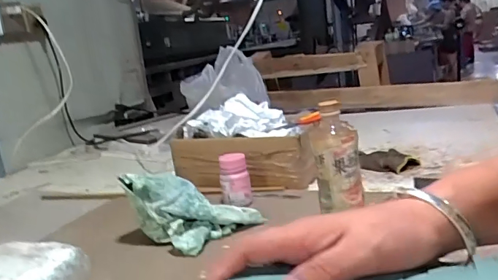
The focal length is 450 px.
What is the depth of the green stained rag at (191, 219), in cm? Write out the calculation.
Opposite edges: (118, 177), (265, 221)
Real span ≈ 26.3 cm
Apparent span = sqrt((265 - 118)^2 + (221 - 177)^2) = 153 px
Depth = focal length * real span / apparent span = 450 * 26.3 / 153 = 77.4 cm
